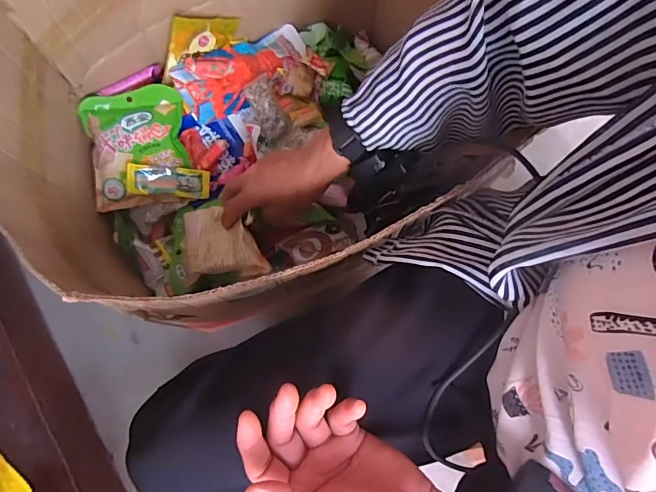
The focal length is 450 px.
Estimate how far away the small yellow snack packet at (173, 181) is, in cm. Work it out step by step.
Endpoints: (126, 178), (210, 186)
Actual size ≈ 10.9 cm
Size in the image = √((210 − 126)² + (186 − 178)²) = 84 px
Distance from the camera = focal length × actual size / size in the image = 450 × 10.9 / 84 = 58.4 cm
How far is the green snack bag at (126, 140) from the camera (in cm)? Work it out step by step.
Endpoints: (127, 91), (149, 203)
Actual size ≈ 14.7 cm
Size in the image = √((149 − 127)² + (203 − 91)²) = 114 px
Distance from the camera = focal length × actual size / size in the image = 450 × 14.7 / 114 = 58.0 cm
